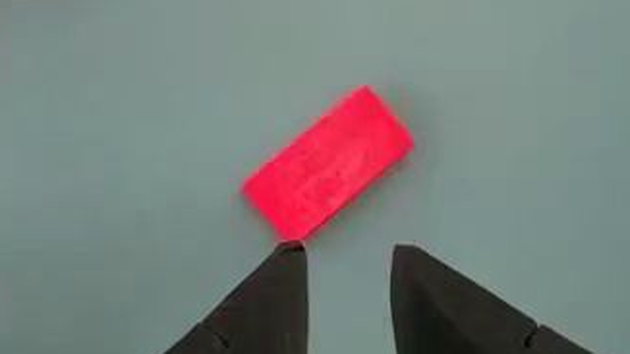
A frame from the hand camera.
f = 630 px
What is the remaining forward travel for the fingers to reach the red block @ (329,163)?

Around 4.7 inches forward.

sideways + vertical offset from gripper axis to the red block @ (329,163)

It's 0.1 inches right and 0.9 inches down.

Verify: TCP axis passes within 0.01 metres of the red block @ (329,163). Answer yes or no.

no

